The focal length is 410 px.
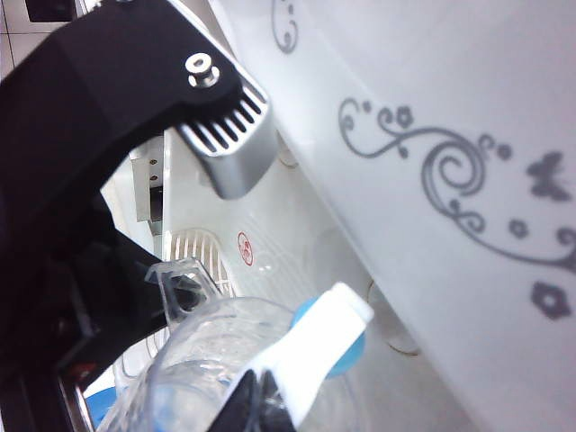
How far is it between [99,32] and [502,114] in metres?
0.092

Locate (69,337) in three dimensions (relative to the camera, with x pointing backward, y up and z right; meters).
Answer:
(-0.112, -0.033, -0.061)

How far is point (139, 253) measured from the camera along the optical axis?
0.543 feet

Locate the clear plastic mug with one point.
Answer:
(193, 373)

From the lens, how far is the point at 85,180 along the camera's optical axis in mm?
90

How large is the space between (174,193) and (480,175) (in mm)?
284

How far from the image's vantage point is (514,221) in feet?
0.225

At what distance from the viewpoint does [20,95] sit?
0.100m

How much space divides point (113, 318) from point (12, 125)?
0.065 meters

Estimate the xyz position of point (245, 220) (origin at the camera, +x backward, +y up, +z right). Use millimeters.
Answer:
(-292, -4, -34)

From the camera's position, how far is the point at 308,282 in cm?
22.8

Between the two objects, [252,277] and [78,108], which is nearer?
[78,108]

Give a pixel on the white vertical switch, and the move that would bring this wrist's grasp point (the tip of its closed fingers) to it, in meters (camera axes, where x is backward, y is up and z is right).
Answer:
(310,346), offset (-0.007, 0.004, 0.013)

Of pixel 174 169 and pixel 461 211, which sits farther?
pixel 174 169

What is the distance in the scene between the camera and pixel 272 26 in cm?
11.9

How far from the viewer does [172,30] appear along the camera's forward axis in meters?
0.097

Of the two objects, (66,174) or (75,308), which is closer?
(66,174)

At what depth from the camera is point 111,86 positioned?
9.3 centimetres

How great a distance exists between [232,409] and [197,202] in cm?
26.6
